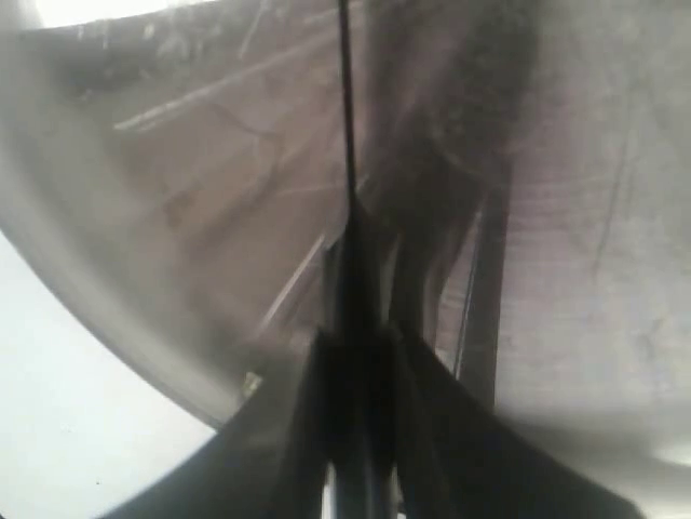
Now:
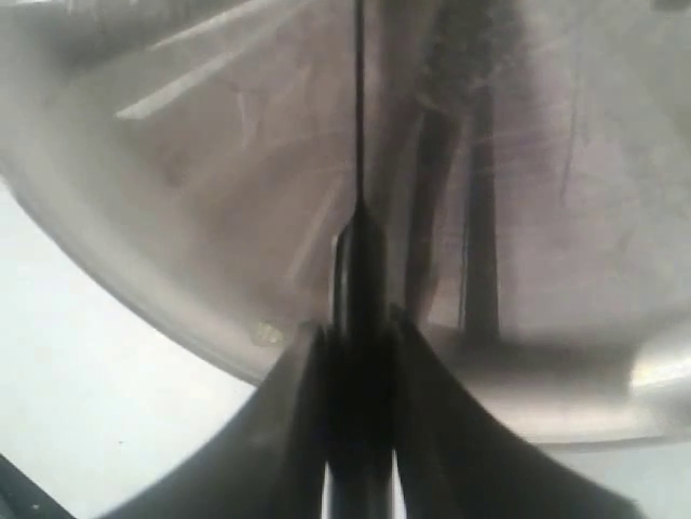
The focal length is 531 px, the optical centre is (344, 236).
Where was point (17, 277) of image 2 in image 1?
out of view
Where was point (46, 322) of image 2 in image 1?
[22, 353]
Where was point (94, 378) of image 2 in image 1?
[70, 415]
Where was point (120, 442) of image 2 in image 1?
[95, 482]
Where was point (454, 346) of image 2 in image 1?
hidden
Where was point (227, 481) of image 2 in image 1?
on the gripper
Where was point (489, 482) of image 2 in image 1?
on the gripper
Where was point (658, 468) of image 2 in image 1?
out of view
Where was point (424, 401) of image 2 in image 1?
on the gripper
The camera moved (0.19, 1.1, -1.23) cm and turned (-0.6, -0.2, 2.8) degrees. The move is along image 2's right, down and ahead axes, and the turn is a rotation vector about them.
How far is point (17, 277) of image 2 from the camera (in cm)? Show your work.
Match in image 1: out of view, so can't triangulate
Estimated depth ≈ 18.0 cm
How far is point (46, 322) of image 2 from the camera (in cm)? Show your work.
Match in image 1: (22, 353)
Lens distortion: small
Corrected for the turn = (22, 353) rotated by (0.6, 0.2, -2.8) degrees = (31, 362)
Disparity in y = 362 - 322 = 40 px
Pixels from centre = 362 - 236 = 126 px
Depth = (focal length * move down - pixels from centre * move ahead) / disparity = (531 * 1.1 - 126 * (-1.23)) / 40 = (584.1 - (-154.98)) / 40 = 739.08 / 40 = 18.5 cm
